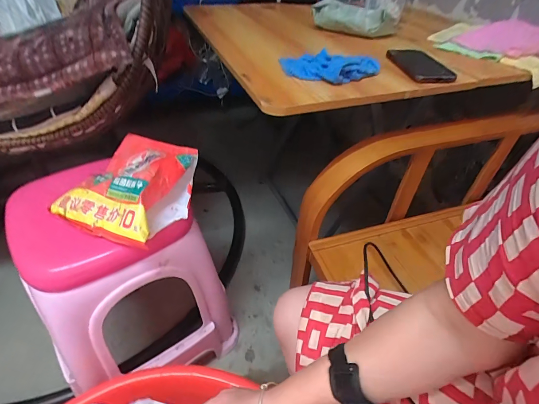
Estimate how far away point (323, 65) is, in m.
0.55
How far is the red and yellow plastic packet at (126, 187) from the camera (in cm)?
58.1
